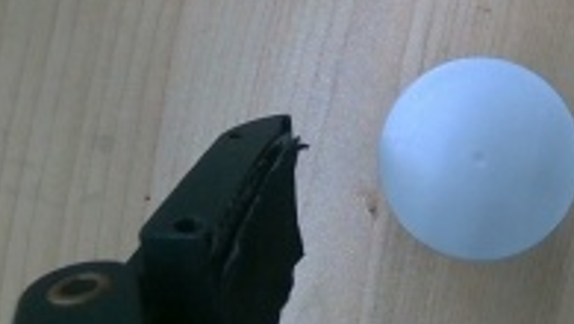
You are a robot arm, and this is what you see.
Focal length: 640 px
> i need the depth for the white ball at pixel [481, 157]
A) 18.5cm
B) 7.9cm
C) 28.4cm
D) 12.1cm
D
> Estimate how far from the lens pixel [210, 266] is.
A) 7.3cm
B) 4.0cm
A
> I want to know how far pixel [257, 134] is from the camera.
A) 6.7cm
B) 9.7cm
B
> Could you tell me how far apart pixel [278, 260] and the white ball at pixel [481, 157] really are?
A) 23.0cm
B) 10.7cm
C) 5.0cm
C
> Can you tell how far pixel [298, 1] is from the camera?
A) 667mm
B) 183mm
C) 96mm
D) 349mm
B
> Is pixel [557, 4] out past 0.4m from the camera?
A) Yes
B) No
B
